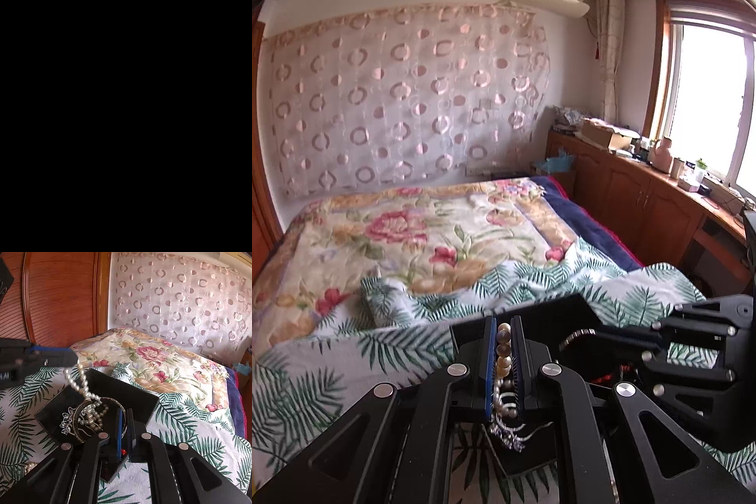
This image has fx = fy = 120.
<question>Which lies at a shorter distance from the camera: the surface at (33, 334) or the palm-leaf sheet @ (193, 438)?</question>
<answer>palm-leaf sheet @ (193, 438)</answer>
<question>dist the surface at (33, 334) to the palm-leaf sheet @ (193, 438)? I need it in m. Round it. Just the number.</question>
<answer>0.99</answer>
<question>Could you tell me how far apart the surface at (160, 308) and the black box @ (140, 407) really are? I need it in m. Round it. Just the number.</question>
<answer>1.86</answer>
